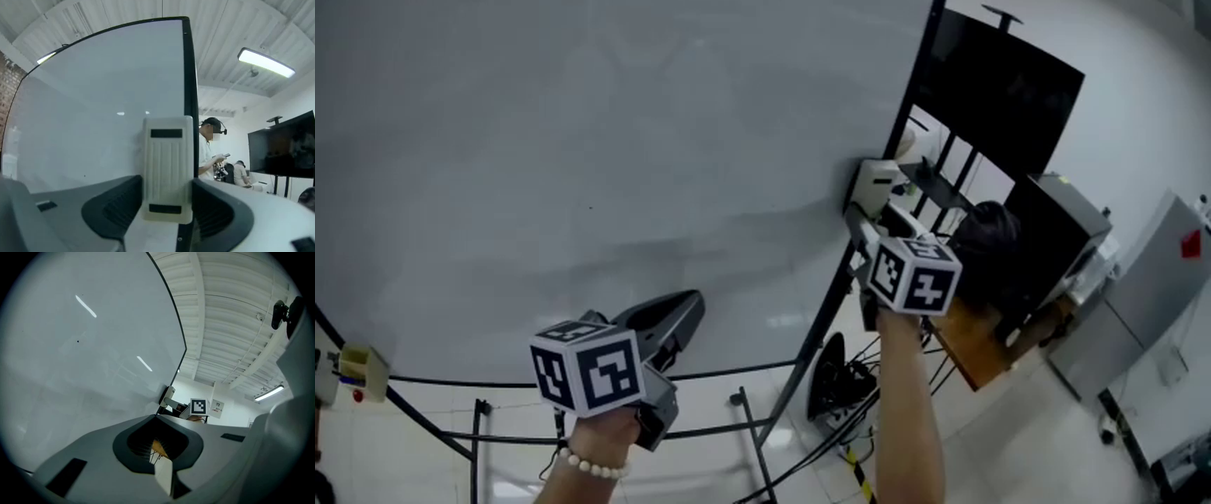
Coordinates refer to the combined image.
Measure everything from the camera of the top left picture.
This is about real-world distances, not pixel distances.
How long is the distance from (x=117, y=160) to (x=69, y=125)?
116 mm

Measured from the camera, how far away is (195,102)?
0.472ft

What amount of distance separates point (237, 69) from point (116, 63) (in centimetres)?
243.3

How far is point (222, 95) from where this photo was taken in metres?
2.404

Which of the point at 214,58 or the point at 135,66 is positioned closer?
the point at 135,66

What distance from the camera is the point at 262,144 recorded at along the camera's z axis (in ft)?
4.011

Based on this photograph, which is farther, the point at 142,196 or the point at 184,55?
the point at 184,55

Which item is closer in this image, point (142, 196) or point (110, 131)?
point (142, 196)

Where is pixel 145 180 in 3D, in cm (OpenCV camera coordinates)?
(-1.2, 5.4, 9.9)

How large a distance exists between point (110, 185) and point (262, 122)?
143.50 inches

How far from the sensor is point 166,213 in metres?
0.092

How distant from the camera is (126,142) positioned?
15.2 centimetres

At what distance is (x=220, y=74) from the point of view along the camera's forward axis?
186.6 centimetres

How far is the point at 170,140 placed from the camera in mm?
99

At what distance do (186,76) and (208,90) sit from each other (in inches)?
104.47

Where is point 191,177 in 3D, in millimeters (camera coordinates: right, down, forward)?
(32, 50, 92)

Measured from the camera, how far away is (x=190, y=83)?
15.3 cm
